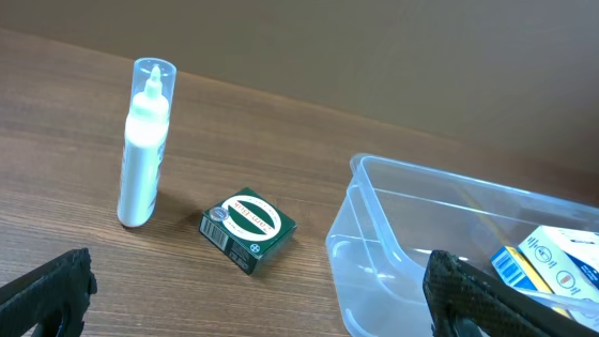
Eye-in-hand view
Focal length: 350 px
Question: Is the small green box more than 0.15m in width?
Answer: No

